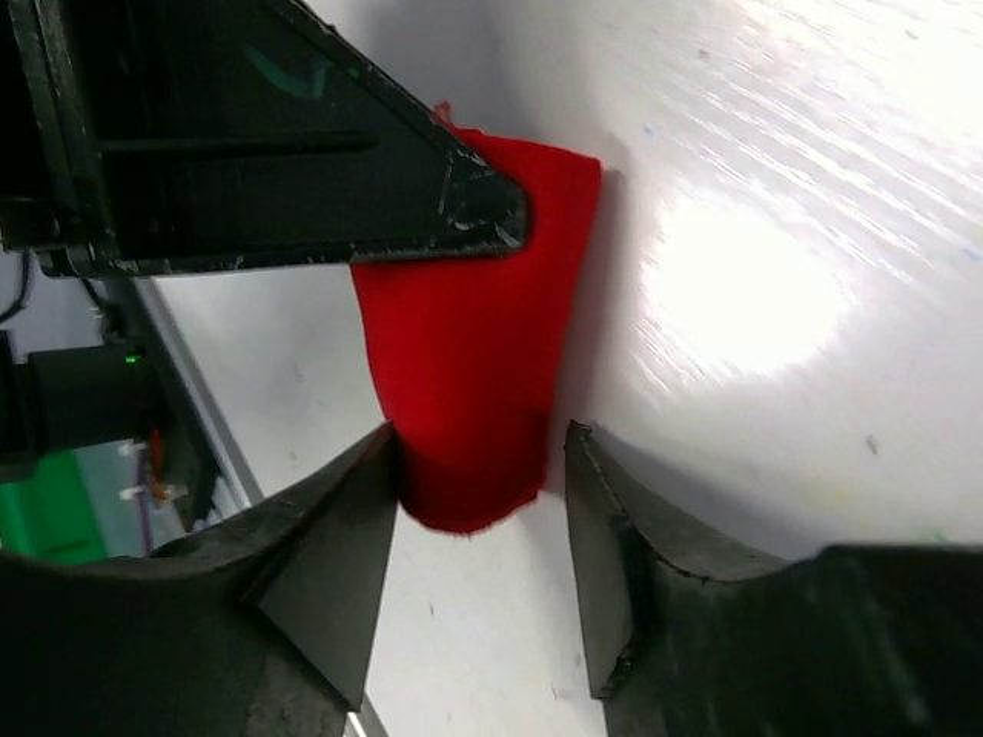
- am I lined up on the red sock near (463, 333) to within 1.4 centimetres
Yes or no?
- no
